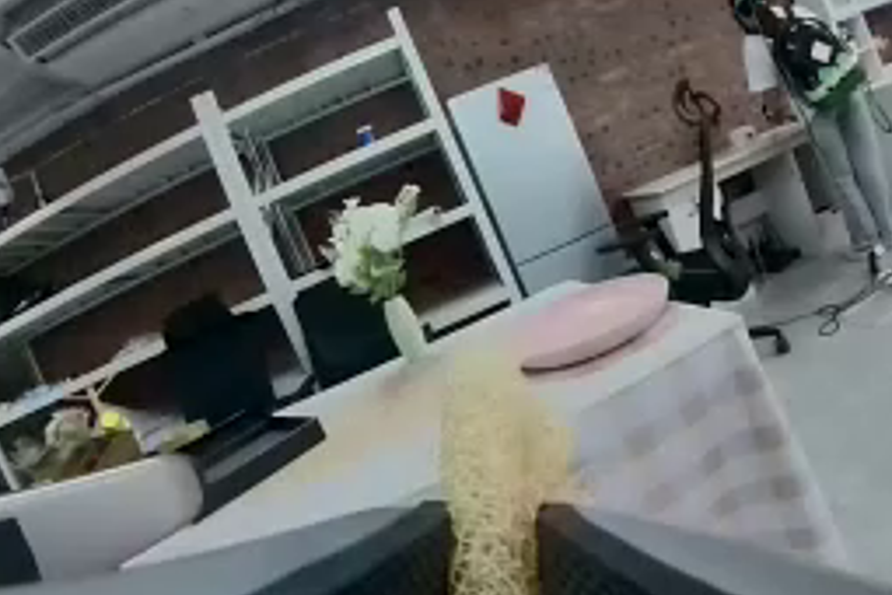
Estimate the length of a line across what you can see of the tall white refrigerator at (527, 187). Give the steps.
Real size ≈ 51.8 cm
Opposite edges: (488, 203), (589, 163)
Size in pixels = √((589 - 488)² + (203 - 163)²) = 109 px
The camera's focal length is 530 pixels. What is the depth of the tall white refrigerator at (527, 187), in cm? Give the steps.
Distance = focal length · real size / size in pixels = 530 · 51.8 / 109 = 251.9 cm
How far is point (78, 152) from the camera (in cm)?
272.8
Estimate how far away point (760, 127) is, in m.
3.152
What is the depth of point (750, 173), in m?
2.998
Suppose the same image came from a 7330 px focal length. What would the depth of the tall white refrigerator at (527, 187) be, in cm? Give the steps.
Distance = focal length · real size / size in pixels = 7330 · 51.8 / 109 = 3483.4 cm
